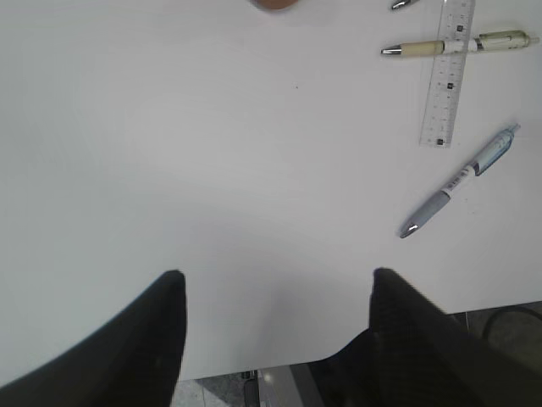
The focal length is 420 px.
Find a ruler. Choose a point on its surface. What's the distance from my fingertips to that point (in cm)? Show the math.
Where the fingertips would meet: pixel (279, 299), depth ≈ 12.0 cm
Ruler: pixel (456, 14), depth ≈ 37.7 cm
Ahead = object depth - fingertip depth = 37.7 - 12.0 = 25.7 cm
Right of the fingertips ≈ 16.3 cm
Down from the fingertips ≈ -18.9 cm
Distance = √(ahead² + right² + down²) = √(25.7² + 16.3² + (-18.9)²) = 35.8 cm
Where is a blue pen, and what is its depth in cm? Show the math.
Location: (501, 142)
Edges: (401, 237), (519, 126)
Span in the image = √((519 - 401)² + (237 - 126)²) = 162 px
Actual span ≈ 15.1 cm
Distance from the camera = focal length · actual span / span in the image = 420 · 15.1 / 162 = 39.1 cm
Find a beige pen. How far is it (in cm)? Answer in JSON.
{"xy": [505, 40], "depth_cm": 37.6}
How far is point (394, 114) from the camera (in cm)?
37.4
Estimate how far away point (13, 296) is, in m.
0.346
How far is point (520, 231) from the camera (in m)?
0.384
